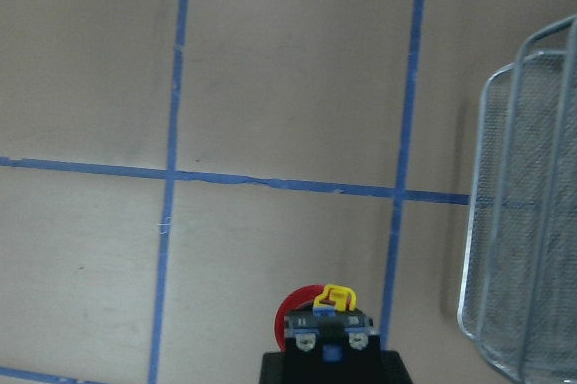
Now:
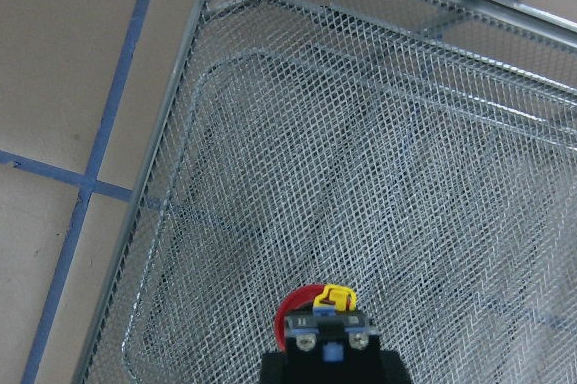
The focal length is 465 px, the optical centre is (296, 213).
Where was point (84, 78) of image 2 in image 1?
[380, 111]
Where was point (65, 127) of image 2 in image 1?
[373, 153]
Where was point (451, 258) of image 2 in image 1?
out of view
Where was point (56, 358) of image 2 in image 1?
[400, 337]
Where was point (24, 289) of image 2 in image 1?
[365, 286]
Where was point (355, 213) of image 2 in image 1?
out of view
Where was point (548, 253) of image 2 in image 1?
out of view
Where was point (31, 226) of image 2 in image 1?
[361, 236]
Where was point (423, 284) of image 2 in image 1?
out of view
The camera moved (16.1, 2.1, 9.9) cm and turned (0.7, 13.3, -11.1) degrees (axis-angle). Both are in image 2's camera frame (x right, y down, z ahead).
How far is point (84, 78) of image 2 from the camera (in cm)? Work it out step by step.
Same point in image 1: (380, 111)
Lens distortion: small
With the camera's turn undone = (380, 111) rotated by (-0.7, -13.3, 11.1) degrees = (289, 126)
Disparity in x = 289 − 84 = 205 px
Pixels from centre = 289 − 296 = -7 px
Depth = (focal length × move right − pixels from centre × move ahead) / disparity = (465 × 16.1 − (-7) × 9.9) / 205 = (7486.5 − (-69.3)) / 205 = 7555.8 / 205 = 36.9 cm
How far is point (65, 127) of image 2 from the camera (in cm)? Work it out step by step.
Same point in image 1: (373, 153)
Lens distortion: small
With the camera's turn undone = (373, 153) rotated by (-0.7, -13.3, 11.1) degrees = (274, 165)
Disparity in x = 274 − 65 = 209 px
Pixels from centre = 274 − 296 = -22 px
Depth = (focal length × move right − pixels from centre × move ahead) / disparity = (465 × 16.1 − (-22) × 9.9) / 209 = (7486.5 − (-217.8)) / 209 = 7704.3 / 209 = 36.9 cm
